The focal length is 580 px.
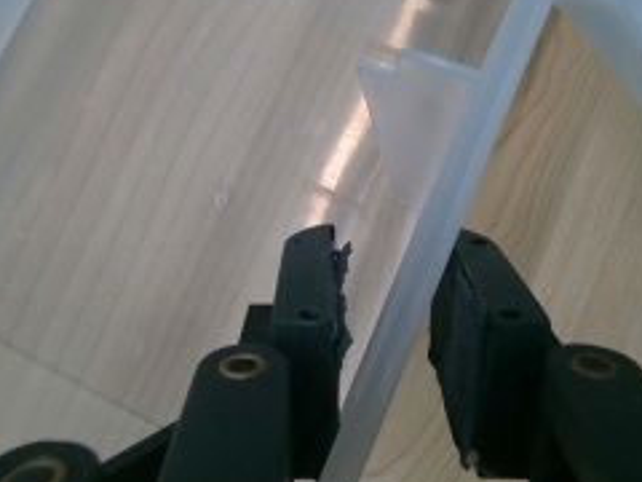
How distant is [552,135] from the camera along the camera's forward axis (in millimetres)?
169

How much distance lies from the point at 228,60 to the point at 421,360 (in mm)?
114

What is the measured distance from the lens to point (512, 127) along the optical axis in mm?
172

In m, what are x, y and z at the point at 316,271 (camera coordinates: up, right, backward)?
(-0.005, -0.001, -0.090)

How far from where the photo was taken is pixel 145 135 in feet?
0.64

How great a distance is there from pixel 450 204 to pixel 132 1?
16.5 cm

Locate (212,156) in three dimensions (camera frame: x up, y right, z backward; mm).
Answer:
(27, -35, -188)

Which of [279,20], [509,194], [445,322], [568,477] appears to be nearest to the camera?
[568,477]

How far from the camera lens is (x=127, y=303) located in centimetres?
18.5

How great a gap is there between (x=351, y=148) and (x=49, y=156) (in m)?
0.10

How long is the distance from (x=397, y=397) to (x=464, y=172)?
0.10m

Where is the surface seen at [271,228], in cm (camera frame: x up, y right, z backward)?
(0.4, -1.5, -18.0)

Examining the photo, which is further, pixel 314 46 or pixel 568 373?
pixel 314 46

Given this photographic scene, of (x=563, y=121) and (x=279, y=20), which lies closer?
(x=563, y=121)

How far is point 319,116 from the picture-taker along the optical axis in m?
0.18

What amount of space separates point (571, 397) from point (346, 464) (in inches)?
1.28

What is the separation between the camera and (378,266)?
0.17 metres

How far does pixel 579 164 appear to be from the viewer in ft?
0.55

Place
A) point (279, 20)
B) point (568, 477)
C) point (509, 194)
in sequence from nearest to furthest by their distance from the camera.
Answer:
point (568, 477) → point (509, 194) → point (279, 20)

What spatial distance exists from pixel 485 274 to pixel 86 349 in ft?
0.47

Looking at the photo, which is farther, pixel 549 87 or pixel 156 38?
pixel 156 38

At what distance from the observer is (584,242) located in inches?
6.41

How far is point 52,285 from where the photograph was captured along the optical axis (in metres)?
0.19
